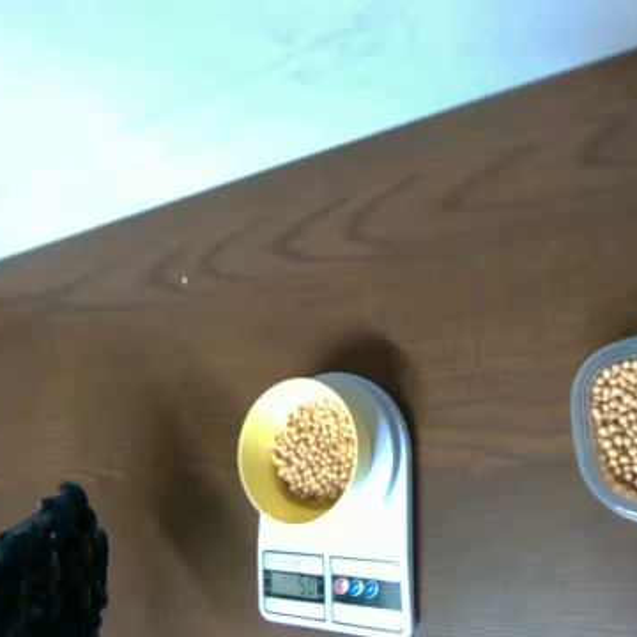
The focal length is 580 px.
Give the distance from the end effector fingertips to the scale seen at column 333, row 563. (in inches) Return JSON.
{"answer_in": 17.4}
State the lateral offset of the pale yellow bowl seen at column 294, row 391 with respect to the gripper tips. (in inches) Return JSON. Use signs: + is right.
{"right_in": -2.5}
How much does the wrist need to advance for the fingertips to be even with the pale yellow bowl (inches)? Return JSON.
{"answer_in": 13.9}
